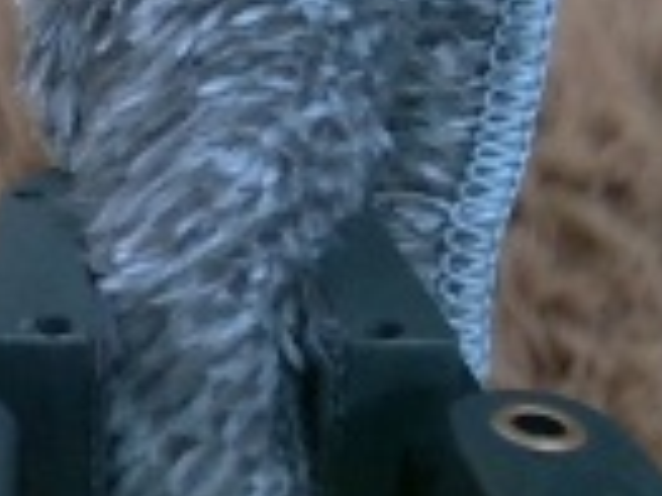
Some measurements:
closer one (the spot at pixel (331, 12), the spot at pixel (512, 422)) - the spot at pixel (512, 422)
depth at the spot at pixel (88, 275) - 3.5 in
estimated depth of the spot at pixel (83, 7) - 4.0 in
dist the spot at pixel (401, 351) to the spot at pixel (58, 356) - 1.0 in
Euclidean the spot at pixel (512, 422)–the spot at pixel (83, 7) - 2.1 in
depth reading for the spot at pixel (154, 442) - 3.3 in
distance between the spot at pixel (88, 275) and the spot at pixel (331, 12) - 1.3 in
